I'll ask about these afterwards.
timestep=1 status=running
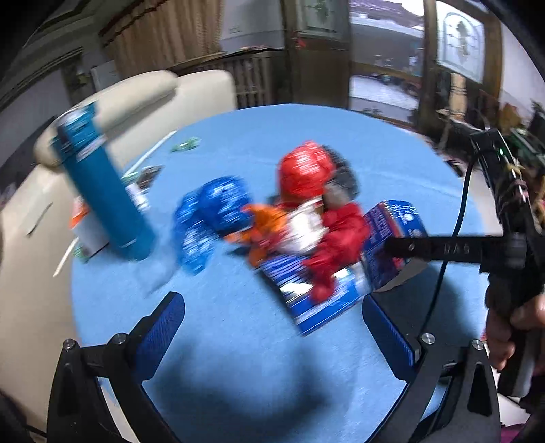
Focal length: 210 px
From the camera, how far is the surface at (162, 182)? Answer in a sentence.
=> It's 42.1 cm away.
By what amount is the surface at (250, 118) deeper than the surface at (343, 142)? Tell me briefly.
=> 18.9 cm more distance.
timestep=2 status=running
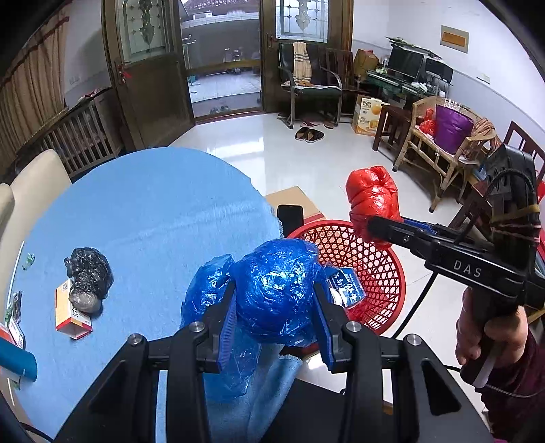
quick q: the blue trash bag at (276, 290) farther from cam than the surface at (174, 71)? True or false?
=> False.
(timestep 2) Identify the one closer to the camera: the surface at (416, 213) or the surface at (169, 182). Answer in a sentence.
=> That would be the surface at (169, 182).
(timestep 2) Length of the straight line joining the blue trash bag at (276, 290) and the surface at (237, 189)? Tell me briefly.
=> 32.7 cm or so.
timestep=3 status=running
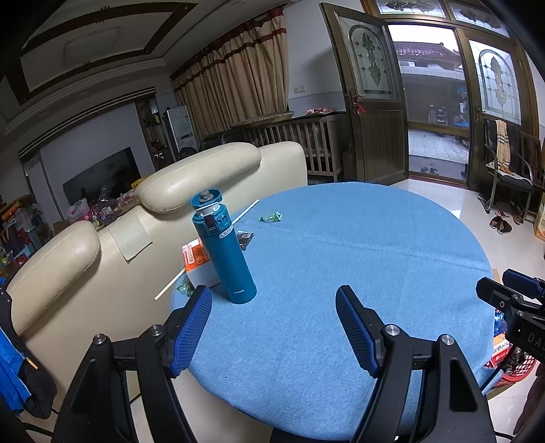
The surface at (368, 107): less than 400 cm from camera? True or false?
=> True.
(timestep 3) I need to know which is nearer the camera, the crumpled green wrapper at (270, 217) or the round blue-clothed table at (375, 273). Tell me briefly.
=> Going with the round blue-clothed table.
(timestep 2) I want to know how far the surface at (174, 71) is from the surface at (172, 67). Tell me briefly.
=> Best guess: 4.9 cm.
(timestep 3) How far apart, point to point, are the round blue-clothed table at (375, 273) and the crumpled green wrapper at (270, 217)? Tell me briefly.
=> Close to 39.9 cm.
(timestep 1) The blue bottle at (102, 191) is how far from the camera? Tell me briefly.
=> 19.8 cm, roughly.
